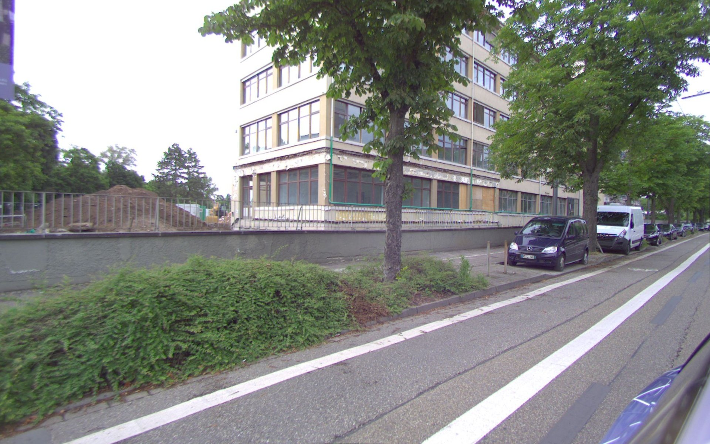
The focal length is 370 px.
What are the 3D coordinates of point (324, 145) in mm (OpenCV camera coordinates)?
(-1593, -4338, 22787)

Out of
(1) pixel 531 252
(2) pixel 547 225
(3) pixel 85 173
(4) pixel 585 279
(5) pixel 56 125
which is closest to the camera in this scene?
(4) pixel 585 279

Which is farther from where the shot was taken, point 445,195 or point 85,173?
point 85,173

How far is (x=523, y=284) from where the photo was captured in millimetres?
9275

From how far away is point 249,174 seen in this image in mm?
30042

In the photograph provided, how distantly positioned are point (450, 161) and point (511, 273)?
23.5m

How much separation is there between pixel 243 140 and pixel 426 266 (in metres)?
27.4

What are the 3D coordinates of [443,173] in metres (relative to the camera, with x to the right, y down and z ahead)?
(8.17, -3.73, 31.98)

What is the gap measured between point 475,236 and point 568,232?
17.6 feet

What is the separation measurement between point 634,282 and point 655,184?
82.2 ft

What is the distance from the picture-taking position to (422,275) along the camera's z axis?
24.6 ft

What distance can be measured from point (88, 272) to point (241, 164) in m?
24.9

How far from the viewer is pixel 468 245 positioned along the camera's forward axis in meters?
17.0

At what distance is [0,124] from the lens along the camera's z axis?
2349 centimetres

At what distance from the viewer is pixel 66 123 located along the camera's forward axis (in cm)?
2672

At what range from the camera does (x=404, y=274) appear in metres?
7.02

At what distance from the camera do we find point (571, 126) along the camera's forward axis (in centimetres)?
1325

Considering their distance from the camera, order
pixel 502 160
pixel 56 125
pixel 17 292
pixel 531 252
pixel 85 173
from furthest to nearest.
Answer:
pixel 85 173 > pixel 56 125 > pixel 502 160 > pixel 531 252 > pixel 17 292

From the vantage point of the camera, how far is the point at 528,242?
12282 mm

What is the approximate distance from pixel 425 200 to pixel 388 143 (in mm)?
25277

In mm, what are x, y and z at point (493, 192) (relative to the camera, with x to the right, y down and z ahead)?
(15109, -2598, 38599)

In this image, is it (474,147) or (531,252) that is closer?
(531,252)

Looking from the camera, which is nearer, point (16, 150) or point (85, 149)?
point (16, 150)
